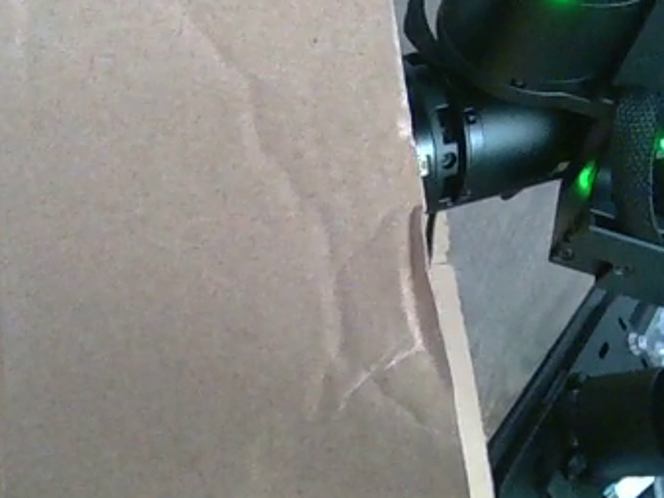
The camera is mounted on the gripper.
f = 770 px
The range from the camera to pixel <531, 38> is 21.9 centimeters.
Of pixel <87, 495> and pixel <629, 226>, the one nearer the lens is pixel <87, 495>.
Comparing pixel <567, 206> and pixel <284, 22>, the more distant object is pixel <567, 206>.
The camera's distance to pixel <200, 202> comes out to 9.2 centimeters.
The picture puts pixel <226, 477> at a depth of 8.7 centimeters.
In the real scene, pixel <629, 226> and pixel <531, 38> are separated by 7.1 centimeters, point to point.
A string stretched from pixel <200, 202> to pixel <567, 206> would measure 20.4 centimeters.
